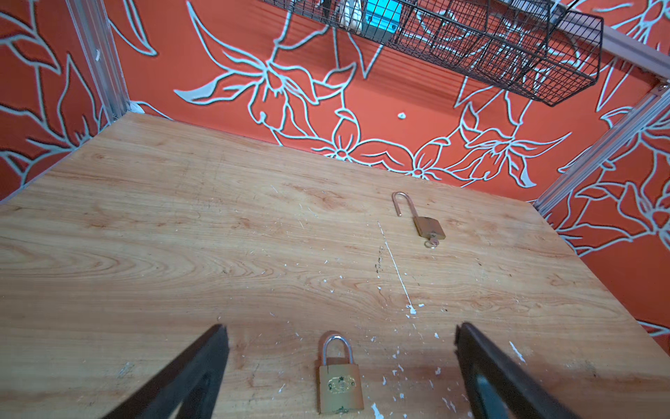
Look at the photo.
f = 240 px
<question>Before grasping the padlock at 340,384, what lateral and vertical alignment move is needed in millimeters? Count right and down as positive.</question>
<answer>2, 195</answer>
<question>how far ahead along the gripper direction is the padlock at 340,384
(Unit: millimeters)</question>
<answer>84</answer>
